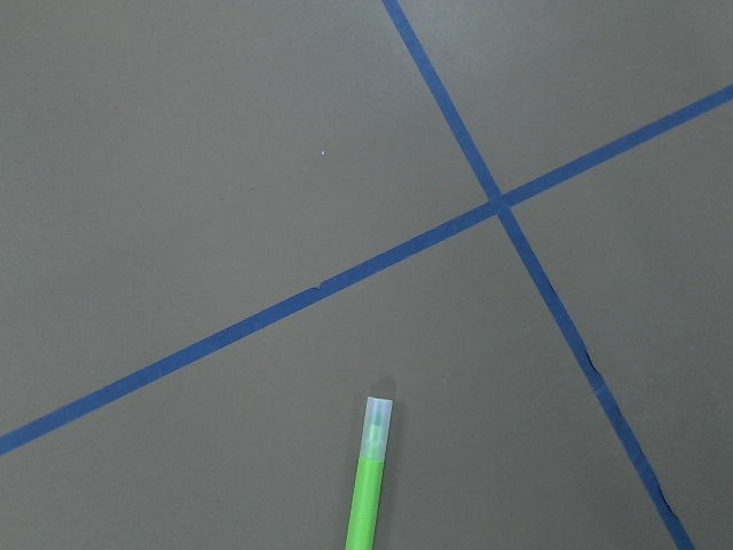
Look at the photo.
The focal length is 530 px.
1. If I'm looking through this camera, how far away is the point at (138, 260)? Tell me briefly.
The point at (138, 260) is at a depth of 0.336 m.
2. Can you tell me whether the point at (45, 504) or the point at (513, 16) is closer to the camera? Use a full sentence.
Of the point at (45, 504) and the point at (513, 16), the lower depth value goes to the point at (45, 504).
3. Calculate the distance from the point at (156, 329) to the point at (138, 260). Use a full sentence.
The vector from the point at (156, 329) to the point at (138, 260) has a length of 0.045 m.
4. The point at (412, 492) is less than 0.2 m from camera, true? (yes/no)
no
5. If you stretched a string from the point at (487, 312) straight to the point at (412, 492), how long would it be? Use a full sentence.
The Euclidean distance from the point at (487, 312) to the point at (412, 492) measures 0.123 m.
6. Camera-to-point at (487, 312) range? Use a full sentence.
The camera sees the point at (487, 312) at a depth of 0.349 m.
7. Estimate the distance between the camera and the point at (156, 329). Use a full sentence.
The estimated depth of the point at (156, 329) from the camera is 0.331 m.
